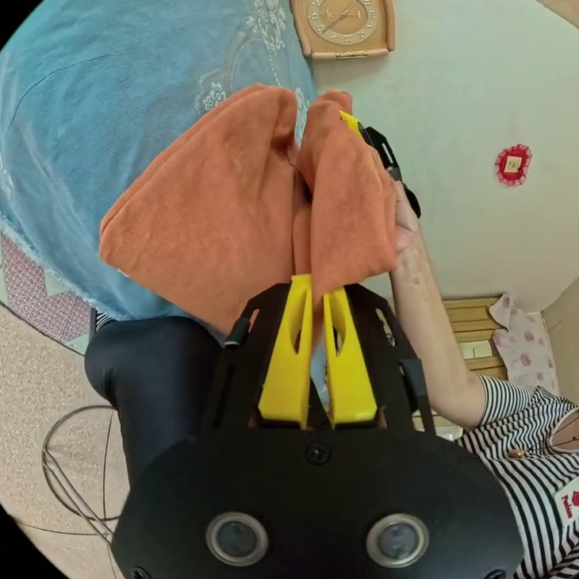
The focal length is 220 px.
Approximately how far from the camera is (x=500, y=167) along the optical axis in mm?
832

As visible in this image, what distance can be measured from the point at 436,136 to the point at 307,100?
0.76 meters

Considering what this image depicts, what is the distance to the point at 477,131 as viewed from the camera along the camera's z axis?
2.408 feet

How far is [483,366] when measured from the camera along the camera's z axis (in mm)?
1547

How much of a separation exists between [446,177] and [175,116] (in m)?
1.47

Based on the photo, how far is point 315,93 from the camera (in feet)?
2.62

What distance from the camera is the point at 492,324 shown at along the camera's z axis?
1.68m

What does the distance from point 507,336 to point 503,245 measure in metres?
1.00

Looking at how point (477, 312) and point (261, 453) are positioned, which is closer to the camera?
point (261, 453)

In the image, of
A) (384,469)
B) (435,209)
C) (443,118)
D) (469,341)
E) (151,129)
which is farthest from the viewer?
(469,341)

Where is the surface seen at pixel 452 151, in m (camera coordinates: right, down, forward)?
(0.907, -0.799, 0.894)

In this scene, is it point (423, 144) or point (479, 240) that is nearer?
point (423, 144)

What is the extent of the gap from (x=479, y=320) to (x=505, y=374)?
0.65 meters

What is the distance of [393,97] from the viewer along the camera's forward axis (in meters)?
0.77

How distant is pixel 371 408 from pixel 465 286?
250.8cm

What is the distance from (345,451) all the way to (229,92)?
1.388 ft

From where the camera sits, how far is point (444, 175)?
1038mm

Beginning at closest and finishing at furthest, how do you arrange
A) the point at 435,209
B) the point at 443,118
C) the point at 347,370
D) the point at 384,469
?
the point at 384,469
the point at 347,370
the point at 443,118
the point at 435,209

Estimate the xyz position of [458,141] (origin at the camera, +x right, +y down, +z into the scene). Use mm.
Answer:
(912, -833, 834)

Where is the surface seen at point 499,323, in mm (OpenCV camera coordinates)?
(2152, 370, 1627)

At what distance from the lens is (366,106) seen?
846 millimetres

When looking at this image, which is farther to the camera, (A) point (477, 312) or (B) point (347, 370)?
(A) point (477, 312)

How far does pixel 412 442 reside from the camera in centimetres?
4.5
